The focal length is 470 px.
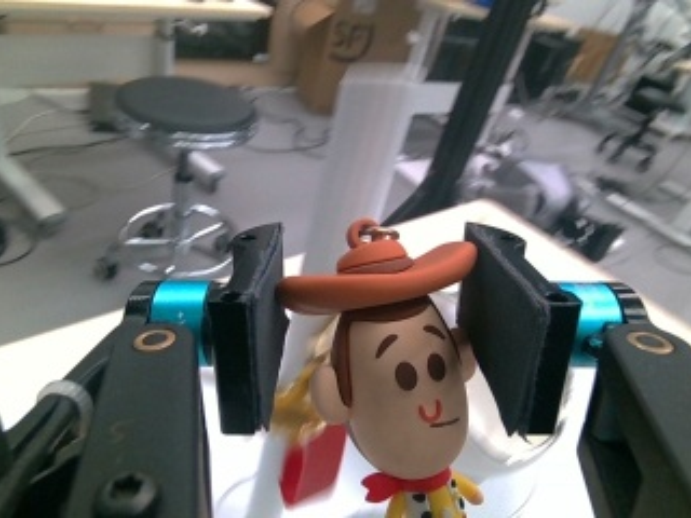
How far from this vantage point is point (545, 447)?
0.27 meters

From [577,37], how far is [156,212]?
3.61 meters

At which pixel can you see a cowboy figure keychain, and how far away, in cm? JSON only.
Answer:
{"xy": [404, 378], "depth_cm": 8.6}

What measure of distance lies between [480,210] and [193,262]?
2.872 ft

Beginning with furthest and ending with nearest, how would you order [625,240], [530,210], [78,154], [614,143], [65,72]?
[614,143] → [625,240] → [530,210] → [78,154] → [65,72]

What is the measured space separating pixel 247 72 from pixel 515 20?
172.2cm

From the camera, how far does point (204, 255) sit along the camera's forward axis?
4.421 ft

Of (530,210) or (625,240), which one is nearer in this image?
(530,210)

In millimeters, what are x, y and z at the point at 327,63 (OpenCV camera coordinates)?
(-94, -986, 2348)

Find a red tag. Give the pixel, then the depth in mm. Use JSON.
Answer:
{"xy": [314, 478], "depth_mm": 175}

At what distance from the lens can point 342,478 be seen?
0.936ft

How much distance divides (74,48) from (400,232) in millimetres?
1370

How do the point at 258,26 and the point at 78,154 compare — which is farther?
the point at 258,26

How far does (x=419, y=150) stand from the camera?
236.6 cm

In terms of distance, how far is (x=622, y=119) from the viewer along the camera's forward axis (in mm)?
3512

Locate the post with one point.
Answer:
(366, 141)

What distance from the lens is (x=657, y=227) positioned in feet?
8.00

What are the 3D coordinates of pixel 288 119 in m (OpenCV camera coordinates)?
(-0.294, -0.712, 2.378)

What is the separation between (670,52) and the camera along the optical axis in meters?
3.41

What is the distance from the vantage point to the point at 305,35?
248.3cm
